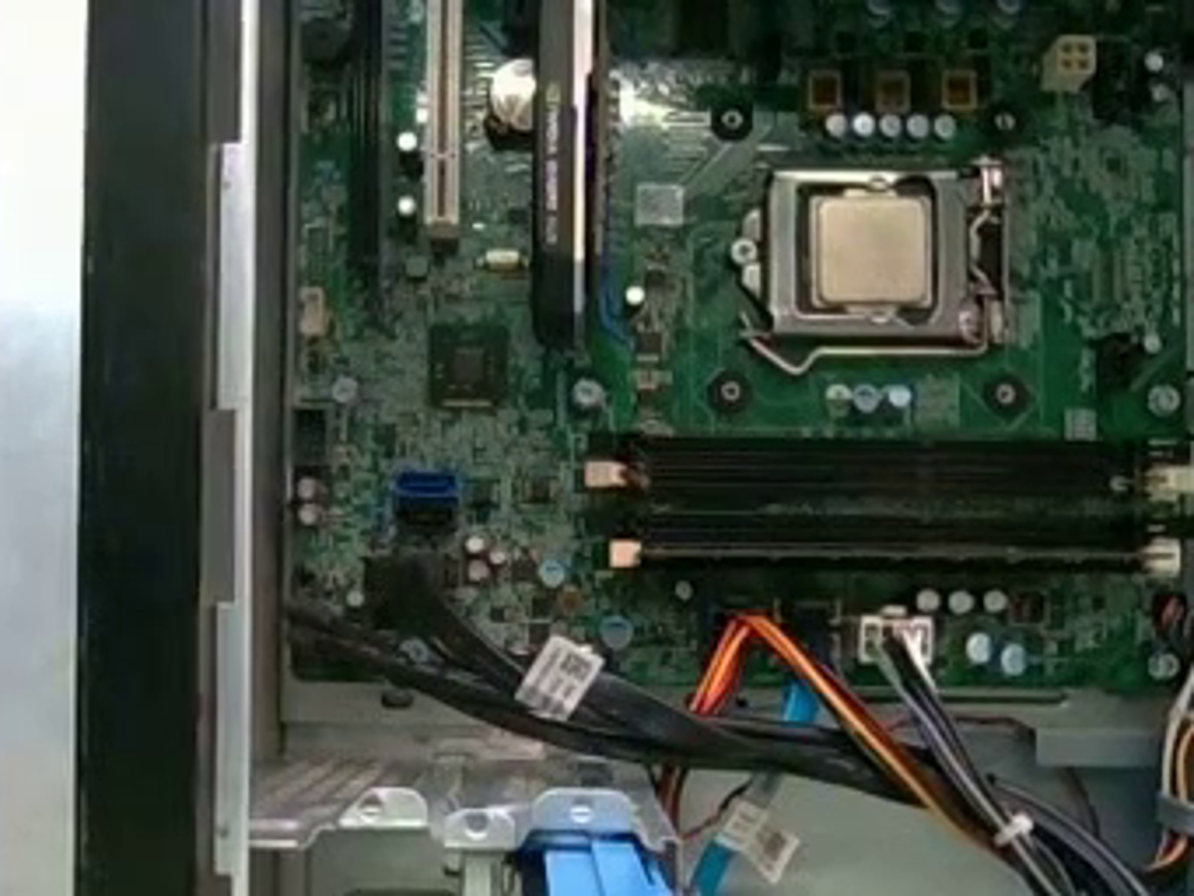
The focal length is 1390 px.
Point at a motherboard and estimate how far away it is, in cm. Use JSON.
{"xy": [744, 215], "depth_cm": 37.6}
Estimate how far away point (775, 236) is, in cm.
37.3
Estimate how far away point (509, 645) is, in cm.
37.3
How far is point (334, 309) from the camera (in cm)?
37.6
